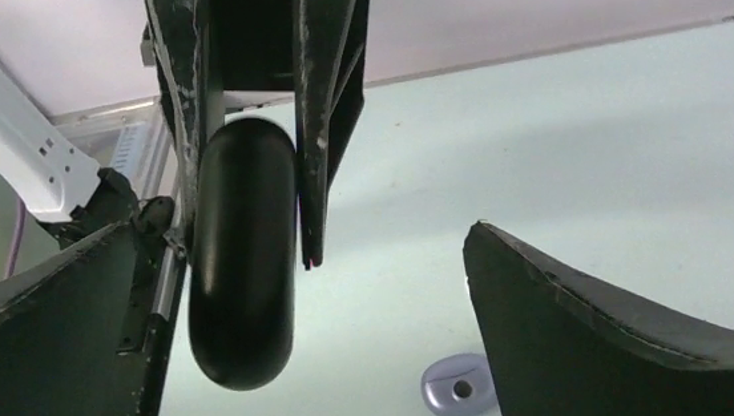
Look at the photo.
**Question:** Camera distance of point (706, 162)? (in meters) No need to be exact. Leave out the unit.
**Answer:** 0.59

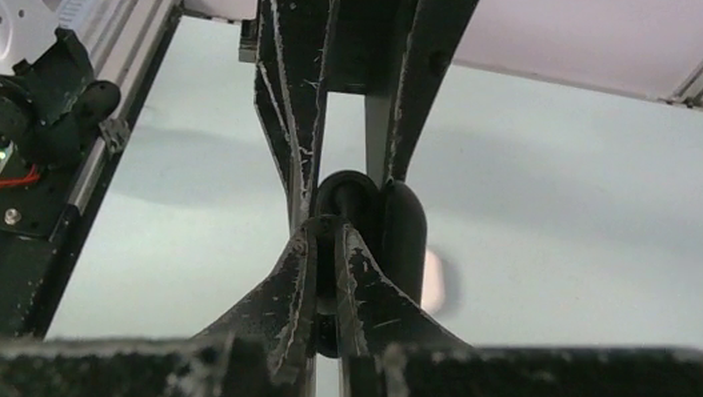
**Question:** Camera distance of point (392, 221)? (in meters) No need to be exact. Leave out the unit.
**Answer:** 0.19

